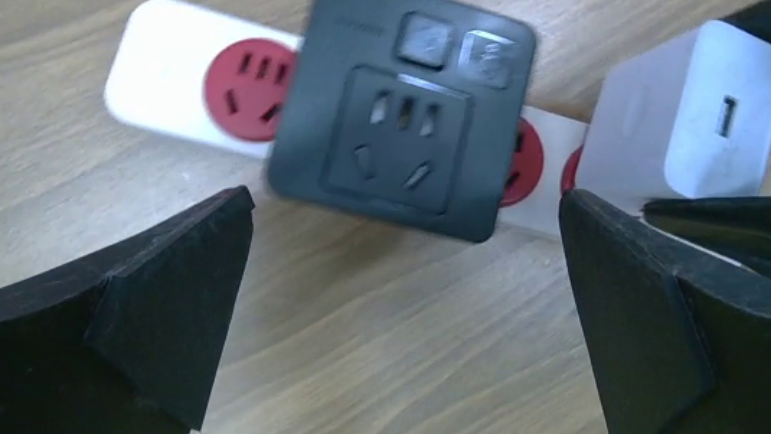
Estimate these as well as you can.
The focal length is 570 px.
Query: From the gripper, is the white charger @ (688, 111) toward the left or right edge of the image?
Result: Right
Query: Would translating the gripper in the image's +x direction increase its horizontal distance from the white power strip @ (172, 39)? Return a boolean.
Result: True
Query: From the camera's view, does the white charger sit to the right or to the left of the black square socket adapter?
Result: Right
